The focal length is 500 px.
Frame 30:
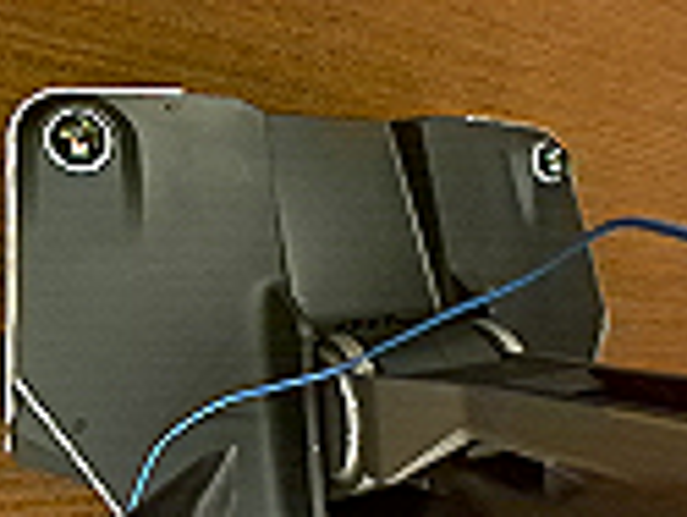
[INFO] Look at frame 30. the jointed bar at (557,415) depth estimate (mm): 248
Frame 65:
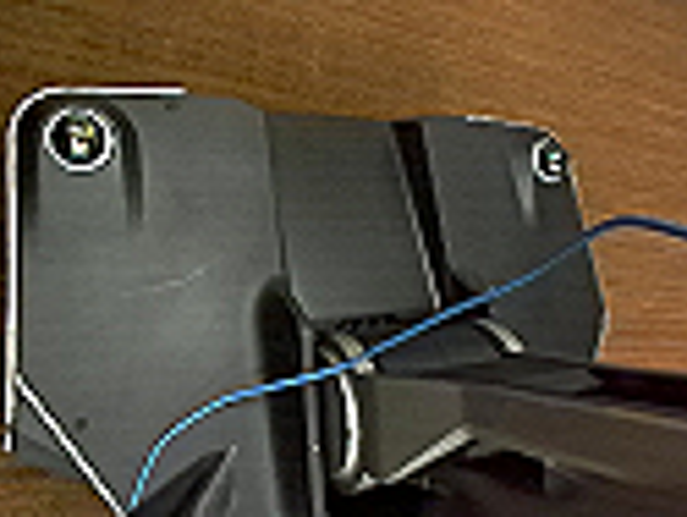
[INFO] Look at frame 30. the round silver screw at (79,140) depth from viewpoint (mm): 403
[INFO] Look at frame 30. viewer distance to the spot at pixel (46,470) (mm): 372
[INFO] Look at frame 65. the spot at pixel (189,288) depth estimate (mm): 424
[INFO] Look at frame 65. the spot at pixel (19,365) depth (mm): 360
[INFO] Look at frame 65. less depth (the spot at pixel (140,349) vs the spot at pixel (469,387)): spot at pixel (469,387)
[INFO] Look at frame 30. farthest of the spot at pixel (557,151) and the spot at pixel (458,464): spot at pixel (557,151)
